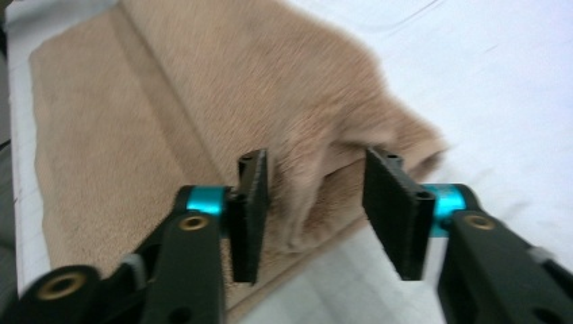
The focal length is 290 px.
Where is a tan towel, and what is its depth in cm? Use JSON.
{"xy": [181, 84], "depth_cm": 19.4}
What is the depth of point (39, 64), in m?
0.303
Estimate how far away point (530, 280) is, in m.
0.051
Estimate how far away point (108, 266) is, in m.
0.153
